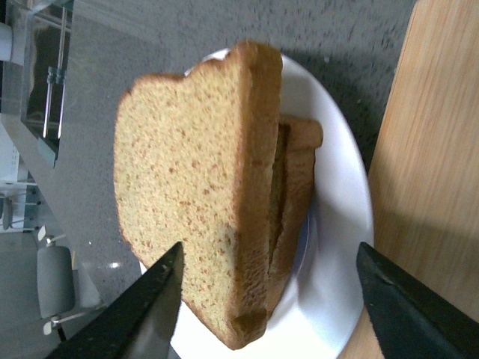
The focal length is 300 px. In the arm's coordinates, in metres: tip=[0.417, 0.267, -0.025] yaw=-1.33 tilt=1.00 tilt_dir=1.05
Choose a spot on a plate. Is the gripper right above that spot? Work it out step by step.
Plate: pixel (311, 323)
Spot straight below the gripper: (272, 248)
Error right in the picture ≈ -0.009 m (measured parallel to the ground, though from here the point appears right of the landing spot)
Error up in the picture ≈ -0.036 m
Picture right, in the arm's axes = (cos(yaw), sin(yaw)) = (cos(-1.33), sin(-1.33)) = (0.238, -0.971)
Picture up, in the arm's axes = (-sin(yaw), cos(yaw)) = (0.971, 0.238)
Move = error right × picture right + error up × picture up = -0.009 × (0.238, -0.971) + (-0.036) × (0.971, 0.238) = (-0.037, 0.000) m
Target = tip + move = (0.417, 0.267) + (-0.037, 0.000) = (0.380, 0.267) m
Distance to move = √((-0.037)² + 0.000²) = 0.037 m
Lined up (within 0.02 m)? 0.037 ≥ 0.02, so no
